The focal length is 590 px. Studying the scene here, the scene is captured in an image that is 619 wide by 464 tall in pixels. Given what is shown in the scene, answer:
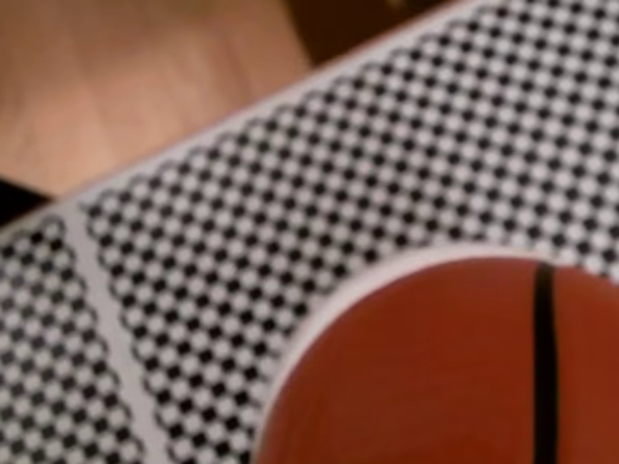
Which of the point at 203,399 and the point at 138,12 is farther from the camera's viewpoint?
the point at 138,12

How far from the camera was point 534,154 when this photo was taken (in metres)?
0.216

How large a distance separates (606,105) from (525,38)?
1.63 inches

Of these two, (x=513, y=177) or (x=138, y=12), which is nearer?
(x=513, y=177)

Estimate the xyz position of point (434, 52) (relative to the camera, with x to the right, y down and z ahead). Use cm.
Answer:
(5.0, -7.2, 23.1)

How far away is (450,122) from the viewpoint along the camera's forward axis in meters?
0.225

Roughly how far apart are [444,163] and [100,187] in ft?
0.453

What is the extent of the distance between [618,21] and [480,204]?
9.2cm

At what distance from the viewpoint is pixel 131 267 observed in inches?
9.65

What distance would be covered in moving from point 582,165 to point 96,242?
19.0 centimetres

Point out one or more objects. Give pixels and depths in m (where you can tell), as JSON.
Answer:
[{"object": "cup", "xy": [369, 288]}, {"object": "checkered mat", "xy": [575, 124], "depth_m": 0.214}]

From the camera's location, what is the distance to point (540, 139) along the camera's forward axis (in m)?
0.216

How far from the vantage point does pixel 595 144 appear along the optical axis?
211 mm

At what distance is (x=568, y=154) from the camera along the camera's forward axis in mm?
213

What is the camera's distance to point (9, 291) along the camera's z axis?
0.255 meters

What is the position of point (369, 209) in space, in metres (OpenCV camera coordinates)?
(0.023, -0.008, 0.227)

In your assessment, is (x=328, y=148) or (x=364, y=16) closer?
(x=328, y=148)

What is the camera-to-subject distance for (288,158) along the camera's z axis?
0.779 feet
